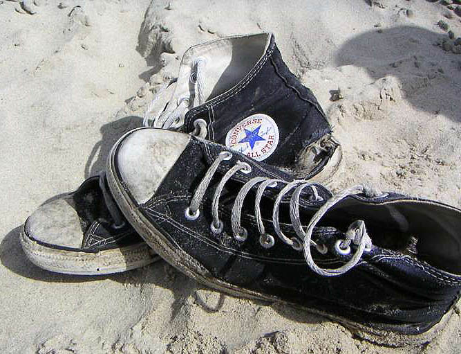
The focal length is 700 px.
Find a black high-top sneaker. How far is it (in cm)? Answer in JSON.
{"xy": [218, 113], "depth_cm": 59.5}
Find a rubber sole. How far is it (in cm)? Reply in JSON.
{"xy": [239, 291], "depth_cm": 52.0}
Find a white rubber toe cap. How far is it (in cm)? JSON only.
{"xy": [148, 159], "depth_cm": 52.8}
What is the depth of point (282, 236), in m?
0.483
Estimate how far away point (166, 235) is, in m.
0.524
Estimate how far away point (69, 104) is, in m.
0.765
